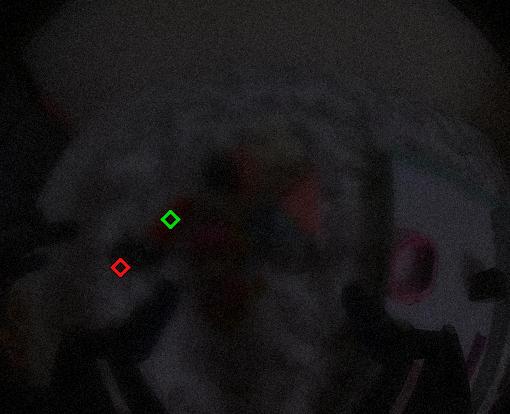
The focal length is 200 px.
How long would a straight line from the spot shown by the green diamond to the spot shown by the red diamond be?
78 millimeters

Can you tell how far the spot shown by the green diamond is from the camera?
175 millimeters

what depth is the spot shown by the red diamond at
162 millimeters

